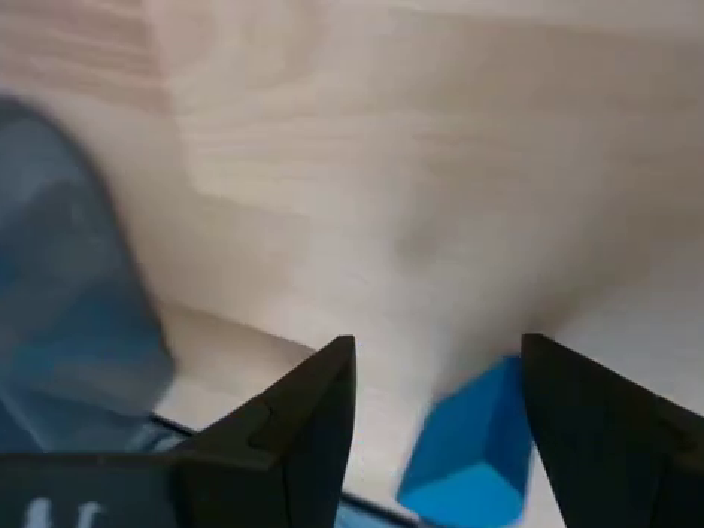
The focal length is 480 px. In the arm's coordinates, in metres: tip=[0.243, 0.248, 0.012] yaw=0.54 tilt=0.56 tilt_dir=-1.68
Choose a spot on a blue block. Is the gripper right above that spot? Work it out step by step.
Blue block: at (470, 446)
Where the gripper would land: (446, 324)
Error right in the picture ~ 0.013 m
Error up in the picture ~ -0.009 m
Picture right, in the arm's axes = (cos(yaw), sin(yaw)) = (cos(0.54), sin(0.54)) = (0.858, 0.514)
Picture up, in the arm's axes = (-sin(yaw), cos(yaw)) = (-0.514, 0.858)
Move = error right * picture right + error up * picture up = 0.013 * (0.858, 0.514) + (-0.009) * (-0.514, 0.858) = (0.016, -0.001) m
New position = tip + move = (0.243, 0.248) + (0.016, -0.001) = (0.259, 0.247) m
Distance to move = sqrt(0.016**2 + (-0.001)**2) = 0.016 m
Lined up (within 0.02 m)? 0.016 < 0.02, so yes
